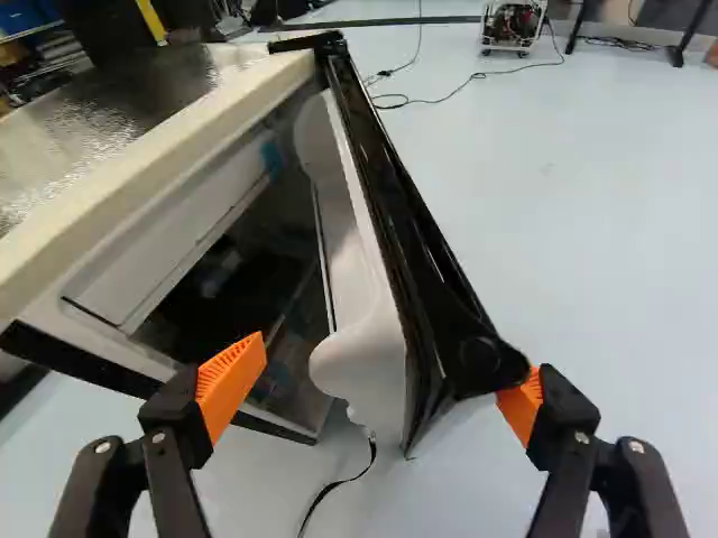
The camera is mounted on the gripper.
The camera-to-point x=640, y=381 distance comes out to 81.3 cm.
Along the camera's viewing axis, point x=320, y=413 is 66.4 cm out.
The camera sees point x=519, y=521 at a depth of 64.7 cm.
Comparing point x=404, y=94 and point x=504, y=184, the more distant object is point x=404, y=94.
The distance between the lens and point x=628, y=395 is 79.3 cm.
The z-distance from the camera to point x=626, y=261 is 107.1 cm.
